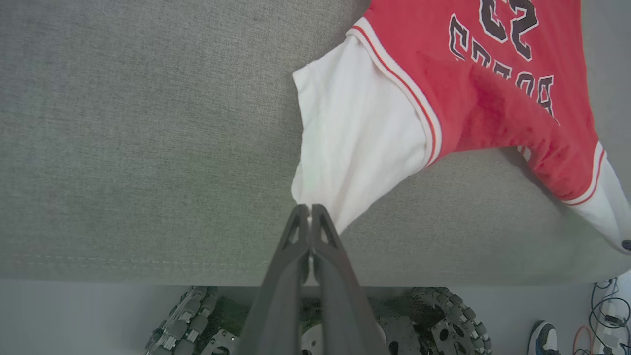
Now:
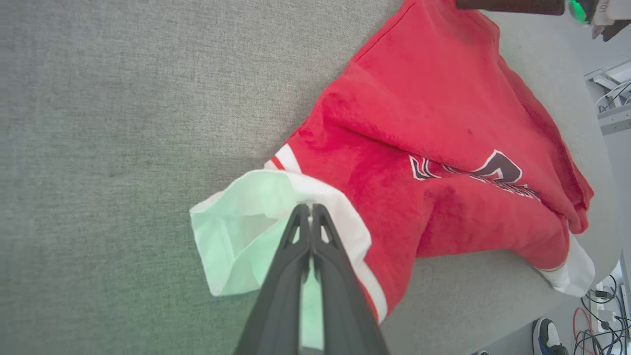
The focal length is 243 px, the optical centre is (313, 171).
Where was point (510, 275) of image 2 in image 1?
[529, 213]
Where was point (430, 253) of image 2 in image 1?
[467, 145]
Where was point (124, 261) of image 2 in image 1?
[253, 80]
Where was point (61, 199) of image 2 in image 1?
[220, 26]
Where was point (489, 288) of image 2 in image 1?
[508, 214]
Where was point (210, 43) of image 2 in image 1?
out of view
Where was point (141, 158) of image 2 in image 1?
[274, 13]
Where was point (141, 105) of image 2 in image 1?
out of view
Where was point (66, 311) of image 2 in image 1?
[209, 102]
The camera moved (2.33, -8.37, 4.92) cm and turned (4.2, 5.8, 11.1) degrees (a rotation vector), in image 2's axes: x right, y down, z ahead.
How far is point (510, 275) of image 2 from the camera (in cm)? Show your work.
In image 1: (529, 213)
Lens distortion: too large to triangulate
Depth by eye ≈ 23.7 cm
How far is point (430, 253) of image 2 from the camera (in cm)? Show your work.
In image 1: (467, 145)
Lens distortion: small
Without the rotation = (467, 145) rotated by (-4.2, -5.8, -11.1) degrees = (428, 139)
Parallax in y = 139 - 253 = -114 px
Pixels from centre = 139 - 171 = -32 px
Depth = (focal length × move down - pixels from centre × move ahead) / parallax = (243 × (-8.37) - (-32) × 4.92) / (-114) = (-2033.91 - (-157.44)) / (-114) = -1876.47 / (-114) = 16.5 cm
